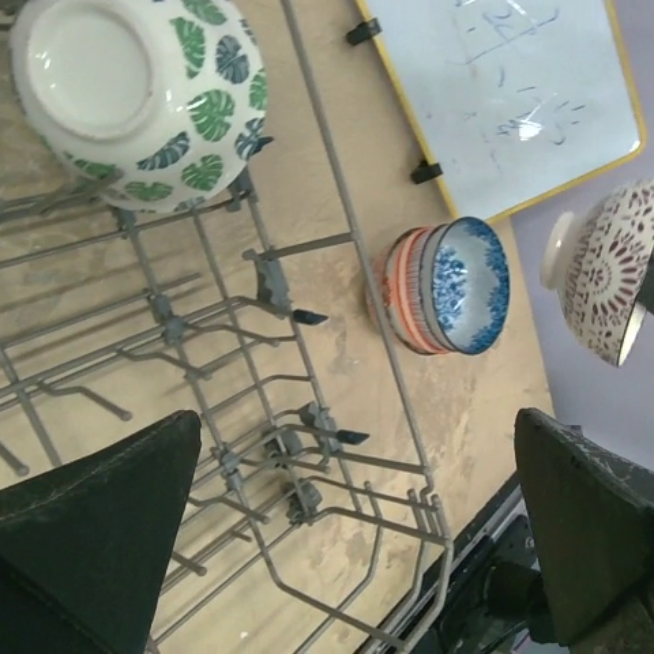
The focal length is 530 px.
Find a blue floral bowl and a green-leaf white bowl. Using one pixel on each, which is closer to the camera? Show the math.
Blue floral bowl: pixel (468, 273), depth ≈ 51.0 cm
Green-leaf white bowl: pixel (143, 91), depth ≈ 22.0 cm
Depths: 22.0 < 51.0
Closer: green-leaf white bowl
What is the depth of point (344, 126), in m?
0.501
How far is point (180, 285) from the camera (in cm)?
37.8
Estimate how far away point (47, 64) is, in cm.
21.7
